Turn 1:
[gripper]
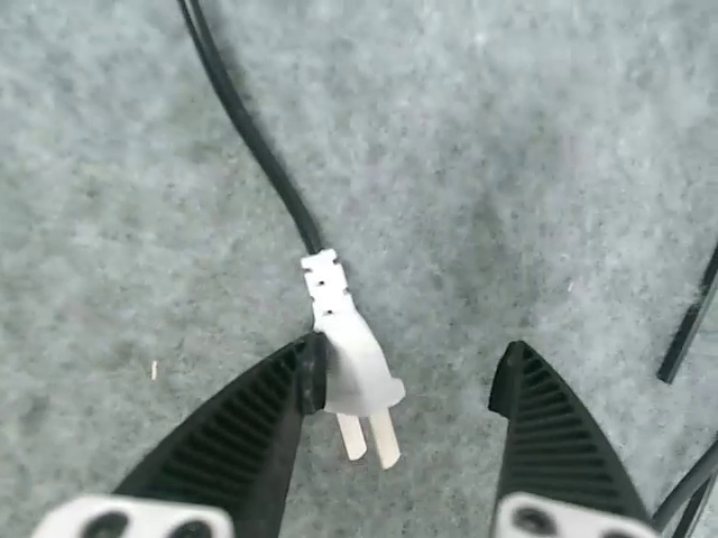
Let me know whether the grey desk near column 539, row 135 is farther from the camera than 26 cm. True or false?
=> false
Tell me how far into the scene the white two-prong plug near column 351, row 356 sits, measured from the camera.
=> ~13.0 cm
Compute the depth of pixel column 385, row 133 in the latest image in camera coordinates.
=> ~12.1 cm
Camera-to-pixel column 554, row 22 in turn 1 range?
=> ~12.7 cm
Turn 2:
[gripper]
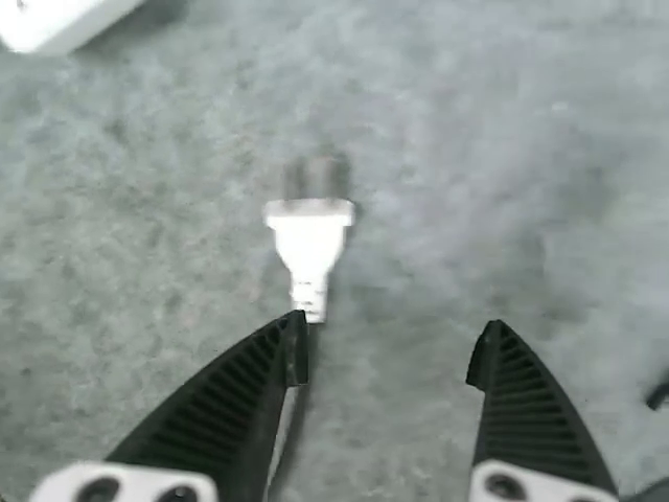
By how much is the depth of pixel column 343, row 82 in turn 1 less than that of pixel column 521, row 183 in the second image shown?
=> 3.0 cm
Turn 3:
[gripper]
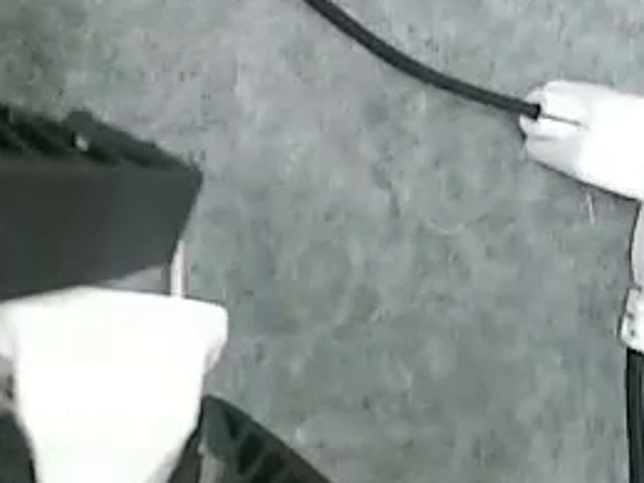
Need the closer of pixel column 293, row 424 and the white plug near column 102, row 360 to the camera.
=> the white plug near column 102, row 360
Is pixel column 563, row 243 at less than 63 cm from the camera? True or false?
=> true
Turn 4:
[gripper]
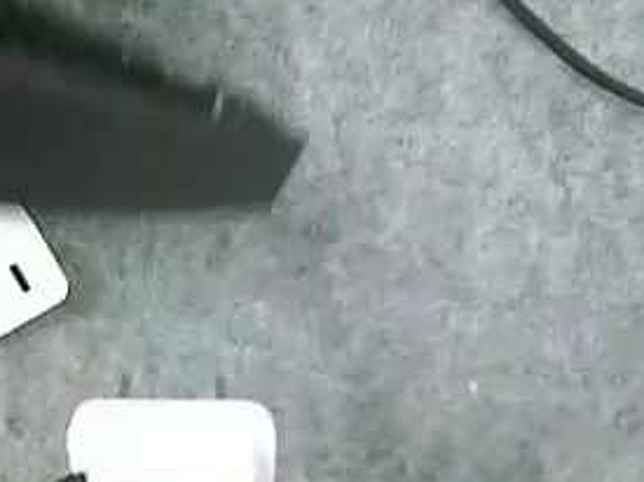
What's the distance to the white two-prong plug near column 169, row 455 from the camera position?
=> ~12.5 cm
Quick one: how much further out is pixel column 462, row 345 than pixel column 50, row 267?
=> ~5.4 cm
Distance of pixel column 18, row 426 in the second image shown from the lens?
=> ~16.2 cm
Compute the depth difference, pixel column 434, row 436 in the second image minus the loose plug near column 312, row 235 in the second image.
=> ~4.0 cm
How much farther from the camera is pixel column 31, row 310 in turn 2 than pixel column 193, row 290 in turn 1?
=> 3.0 cm
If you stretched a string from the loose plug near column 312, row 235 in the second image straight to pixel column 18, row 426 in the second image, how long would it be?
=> ~12.3 cm
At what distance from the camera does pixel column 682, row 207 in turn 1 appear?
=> ~15.5 cm
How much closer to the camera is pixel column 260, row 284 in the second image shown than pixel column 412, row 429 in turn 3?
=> 12.0 cm
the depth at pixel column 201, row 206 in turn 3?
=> ~24.3 cm
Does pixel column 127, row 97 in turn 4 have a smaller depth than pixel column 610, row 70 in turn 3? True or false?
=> true
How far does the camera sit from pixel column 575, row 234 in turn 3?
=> ~28.3 cm
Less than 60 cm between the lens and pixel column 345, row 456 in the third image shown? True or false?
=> true
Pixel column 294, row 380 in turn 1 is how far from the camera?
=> ~10.9 cm
